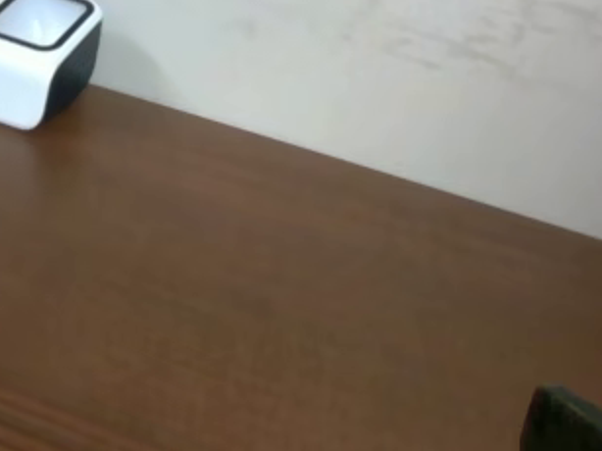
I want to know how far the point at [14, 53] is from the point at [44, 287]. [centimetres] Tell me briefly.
They're about 22.3cm apart.
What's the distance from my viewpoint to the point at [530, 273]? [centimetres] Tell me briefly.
The camera is 55.7cm from the point at [530, 273].
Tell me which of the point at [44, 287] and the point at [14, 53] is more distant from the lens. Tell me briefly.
My answer is the point at [14, 53].
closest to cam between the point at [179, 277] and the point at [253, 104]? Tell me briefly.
That's the point at [179, 277].
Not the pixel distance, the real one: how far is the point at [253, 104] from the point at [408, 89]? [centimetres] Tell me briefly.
Straight line: 14.6cm.
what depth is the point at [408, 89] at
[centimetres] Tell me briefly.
About 59.7cm.
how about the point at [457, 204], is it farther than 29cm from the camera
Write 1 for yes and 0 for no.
1
